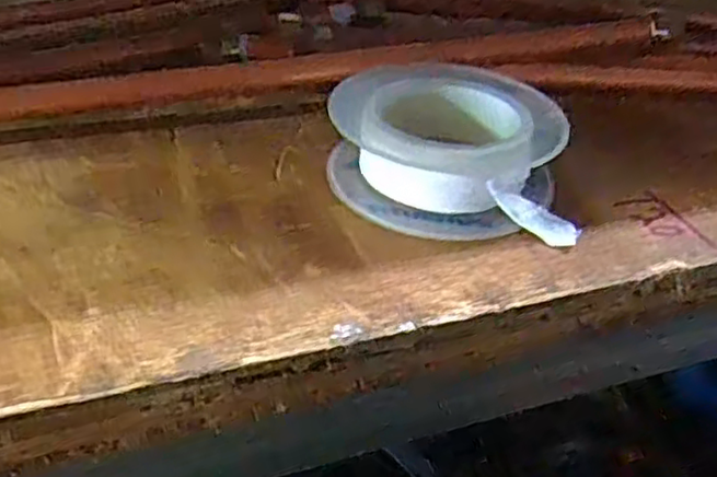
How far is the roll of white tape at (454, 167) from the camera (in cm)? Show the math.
Opposite edges: (329, 155), (558, 155)
True size ≈ 6.0 cm
Size in the image = 558 - 329 = 229 px
Focal length ≈ 760 px
Depth = focal length * true size / size in the image = 760 * 6.0 / 229 = 19.9 cm
